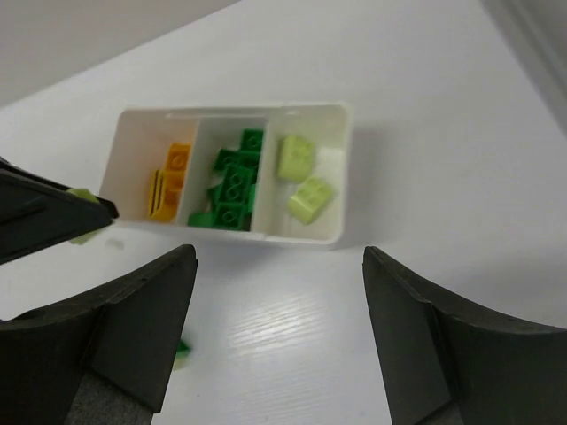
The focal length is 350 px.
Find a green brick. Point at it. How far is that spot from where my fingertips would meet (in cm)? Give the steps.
Where the fingertips would meet: pixel (277, 254), depth ≈ 14.9 cm
Green brick: pixel (314, 194), depth ≈ 39.2 cm
Ahead = object depth - fingertip depth = 39.2 - 14.9 = 24.3 cm
Right of the fingertips ≈ 3.1 cm
Down from the fingertips ≈ -3.7 cm
Distance = sqrt(ahead^2 + right^2 + down^2) = sqrt(24.3^2 + 3.1^2 + (-3.7)^2) = 24.8 cm
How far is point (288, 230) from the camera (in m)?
0.409
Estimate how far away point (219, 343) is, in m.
0.395
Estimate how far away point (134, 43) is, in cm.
54.4
